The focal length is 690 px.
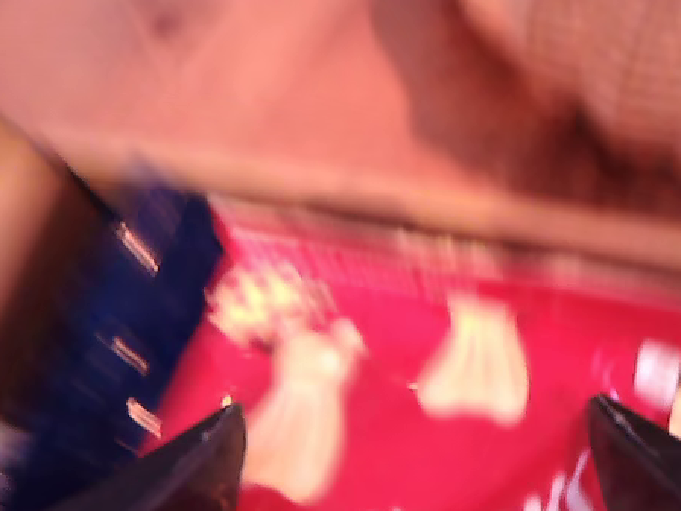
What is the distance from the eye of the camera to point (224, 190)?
19.2 centimetres

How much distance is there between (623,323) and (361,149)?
131 mm

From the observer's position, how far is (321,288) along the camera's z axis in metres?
0.17

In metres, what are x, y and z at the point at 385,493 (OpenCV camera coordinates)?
(0.009, 0.048, 0.139)

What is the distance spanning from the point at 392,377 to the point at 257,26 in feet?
0.65

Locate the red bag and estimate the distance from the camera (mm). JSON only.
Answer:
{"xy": [471, 415], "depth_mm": 148}

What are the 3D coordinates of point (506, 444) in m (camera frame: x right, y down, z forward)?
(0.036, 0.041, 0.144)

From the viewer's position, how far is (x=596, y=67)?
19.1cm

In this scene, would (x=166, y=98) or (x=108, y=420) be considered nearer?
(x=108, y=420)

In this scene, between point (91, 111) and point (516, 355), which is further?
point (91, 111)

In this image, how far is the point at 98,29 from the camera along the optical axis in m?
0.32

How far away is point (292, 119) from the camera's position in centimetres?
27.6

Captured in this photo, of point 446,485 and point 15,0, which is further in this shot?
point 15,0

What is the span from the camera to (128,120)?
289mm

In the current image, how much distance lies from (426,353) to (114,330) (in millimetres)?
82

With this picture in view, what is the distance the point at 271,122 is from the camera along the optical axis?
0.28 m

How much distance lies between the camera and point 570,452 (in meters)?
0.14

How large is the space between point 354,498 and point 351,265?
0.201ft
